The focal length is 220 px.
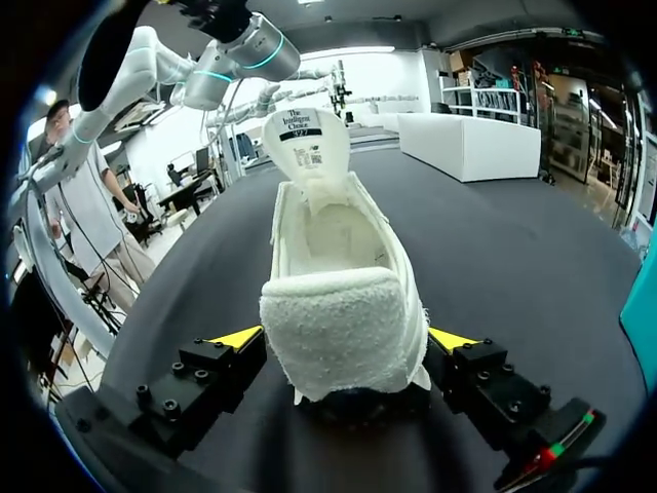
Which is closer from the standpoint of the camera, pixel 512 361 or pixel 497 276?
pixel 512 361

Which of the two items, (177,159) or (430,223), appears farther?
(177,159)

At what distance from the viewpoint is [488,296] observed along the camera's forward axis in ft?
0.553

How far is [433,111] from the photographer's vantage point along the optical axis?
361.6 cm

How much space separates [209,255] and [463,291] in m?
0.369

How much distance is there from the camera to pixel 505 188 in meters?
0.353

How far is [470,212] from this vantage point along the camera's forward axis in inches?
11.64

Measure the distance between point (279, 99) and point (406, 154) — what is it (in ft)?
6.278

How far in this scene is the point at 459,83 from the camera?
9.868ft

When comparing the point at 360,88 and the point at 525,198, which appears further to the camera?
the point at 360,88

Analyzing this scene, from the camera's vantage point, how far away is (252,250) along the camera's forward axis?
12.01 inches

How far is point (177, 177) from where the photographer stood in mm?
3253

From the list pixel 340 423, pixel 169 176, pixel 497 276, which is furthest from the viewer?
pixel 169 176

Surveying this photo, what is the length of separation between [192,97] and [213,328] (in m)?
0.449

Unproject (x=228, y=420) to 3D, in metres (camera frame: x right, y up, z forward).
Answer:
(-0.089, -0.130, 0.110)

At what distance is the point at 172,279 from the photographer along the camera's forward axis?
0.912 feet

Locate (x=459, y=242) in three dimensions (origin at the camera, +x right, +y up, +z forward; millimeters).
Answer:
(142, 12, 239)

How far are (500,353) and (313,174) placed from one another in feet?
0.554

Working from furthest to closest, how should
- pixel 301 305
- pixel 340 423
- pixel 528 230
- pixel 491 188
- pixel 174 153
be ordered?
pixel 174 153 > pixel 491 188 > pixel 528 230 > pixel 340 423 > pixel 301 305

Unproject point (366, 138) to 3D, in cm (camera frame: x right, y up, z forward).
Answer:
(14.1, 69.5, 117.5)

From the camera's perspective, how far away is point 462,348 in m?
0.071

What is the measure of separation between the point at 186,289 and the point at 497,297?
387mm

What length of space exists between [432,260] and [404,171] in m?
0.353
